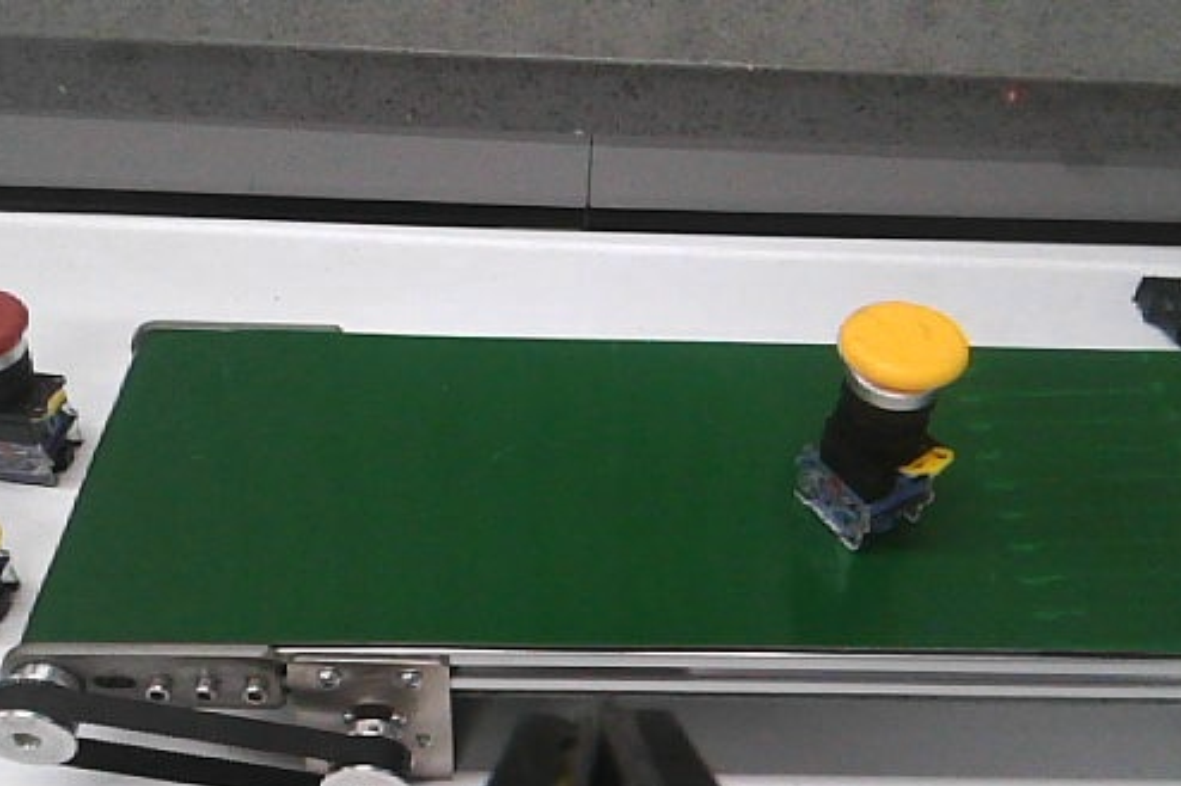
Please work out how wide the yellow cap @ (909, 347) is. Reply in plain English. Close to 0.037 m.
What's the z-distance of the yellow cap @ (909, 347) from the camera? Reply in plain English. Roughly 0.342 m.
